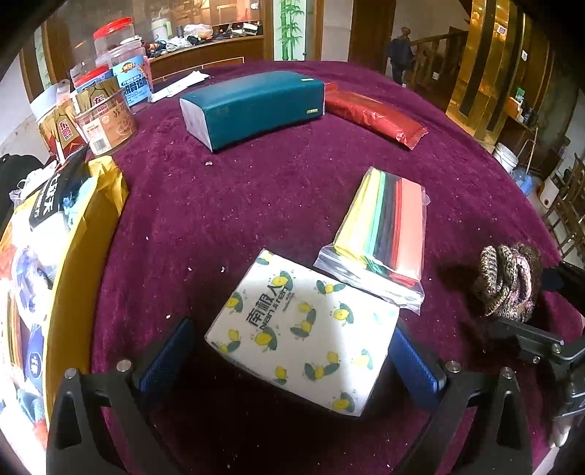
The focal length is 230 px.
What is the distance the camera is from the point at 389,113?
228mm

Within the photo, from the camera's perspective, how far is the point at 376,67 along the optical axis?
3.01m

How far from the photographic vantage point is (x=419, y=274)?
0.11m

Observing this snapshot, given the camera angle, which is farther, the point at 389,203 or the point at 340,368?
the point at 389,203

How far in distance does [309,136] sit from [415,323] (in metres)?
0.20

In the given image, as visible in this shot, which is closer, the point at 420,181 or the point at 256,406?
the point at 256,406

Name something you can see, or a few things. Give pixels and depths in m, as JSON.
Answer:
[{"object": "red packet", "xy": [373, 113], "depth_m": 0.221}, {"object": "teal tissue box", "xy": [252, 106], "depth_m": 0.176}]

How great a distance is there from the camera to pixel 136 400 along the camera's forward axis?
4.6 centimetres

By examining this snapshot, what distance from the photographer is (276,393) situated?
0.09m

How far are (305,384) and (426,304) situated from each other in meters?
0.09

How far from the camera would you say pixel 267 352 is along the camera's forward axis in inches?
3.30

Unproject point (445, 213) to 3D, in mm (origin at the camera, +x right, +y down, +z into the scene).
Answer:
(136, -34, 159)

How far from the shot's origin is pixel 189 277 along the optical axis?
0.12 m

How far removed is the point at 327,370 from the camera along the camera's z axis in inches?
3.14

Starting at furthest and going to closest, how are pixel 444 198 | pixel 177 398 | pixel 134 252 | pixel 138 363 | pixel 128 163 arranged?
pixel 128 163 → pixel 444 198 → pixel 134 252 → pixel 177 398 → pixel 138 363

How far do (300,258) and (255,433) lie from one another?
3.97 inches

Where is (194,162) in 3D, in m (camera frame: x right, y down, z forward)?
(-0.090, -0.085, 0.188)

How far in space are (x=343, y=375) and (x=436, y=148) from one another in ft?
0.96
